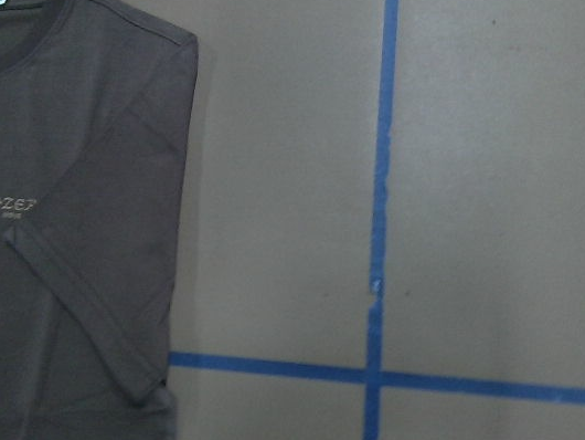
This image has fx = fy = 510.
**Question:** Figure out whether the spot at 173,61 or the spot at 425,272 is nearer the camera.
A) the spot at 425,272
B) the spot at 173,61
**Answer:** A

**Question:** Figure out whether the spot at 444,404 or the spot at 272,29 is nearer the camera.
A) the spot at 272,29
B) the spot at 444,404
**Answer:** B

